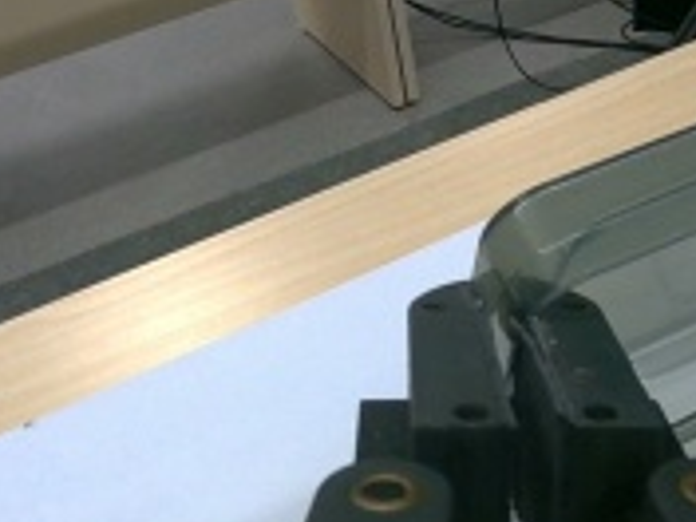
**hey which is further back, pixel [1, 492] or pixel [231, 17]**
pixel [231, 17]

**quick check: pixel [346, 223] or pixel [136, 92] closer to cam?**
pixel [346, 223]

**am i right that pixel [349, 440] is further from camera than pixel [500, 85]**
no

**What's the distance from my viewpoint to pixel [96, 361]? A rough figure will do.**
37cm

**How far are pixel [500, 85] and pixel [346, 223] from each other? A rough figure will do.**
148cm

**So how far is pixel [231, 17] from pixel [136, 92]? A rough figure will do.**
42cm

